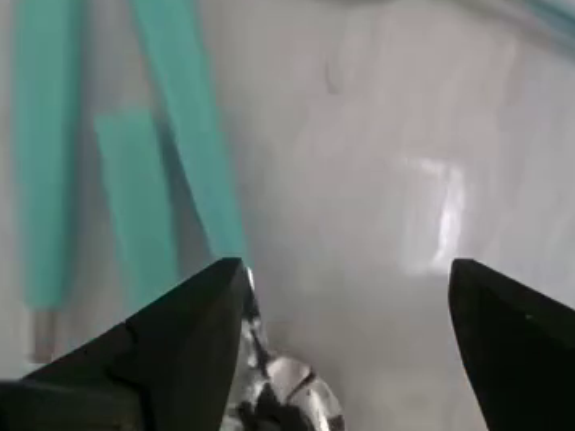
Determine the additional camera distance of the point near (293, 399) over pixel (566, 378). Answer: Around 0.09 m
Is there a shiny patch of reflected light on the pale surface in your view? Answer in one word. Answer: Yes
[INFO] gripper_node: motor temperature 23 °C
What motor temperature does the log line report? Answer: The log line reports a motor temperature of 23 °C.
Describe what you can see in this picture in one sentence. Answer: Dark gripper fingers reach over a shiny, pale grey surface, with several long teal pieces on the left and a shiny silvery object near the bottom.
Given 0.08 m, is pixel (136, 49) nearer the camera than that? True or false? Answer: False
